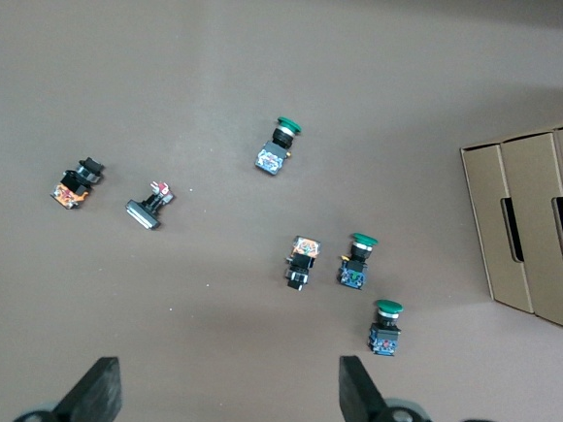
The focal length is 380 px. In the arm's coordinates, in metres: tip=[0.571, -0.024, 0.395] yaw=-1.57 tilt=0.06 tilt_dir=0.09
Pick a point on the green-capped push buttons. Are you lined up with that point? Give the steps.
Green-capped push buttons: pixel (356, 261)
Going straight down, the gripper lands at: (246, 258)
Offset right in the picture ≈ 0.161 m
Offset up in the picture ≈ -0.004 m
Picture right, in the arm's axes = (cos(yaw), sin(yaw)) = (cos(-1.57), sin(-1.57)) = (0.001, -1.000)
Picture up, in the arm's axes = (-sin(yaw), cos(yaw)) = (1.000, 0.001)
Move = offset right × picture right + offset up × picture up = 0.161 × (0.001, -1.000) + (-0.004) × (1.000, 0.001) = (-0.004, -0.161) m
Target = tip + move = (0.571, -0.024) + (-0.004, -0.161) = (0.567, -0.185) m
Length of the move = √((-0.004)² + (-0.161)²) = 0.161 m
Lined up (within 0.02 m)? 0.161 ≥ 0.02, so no
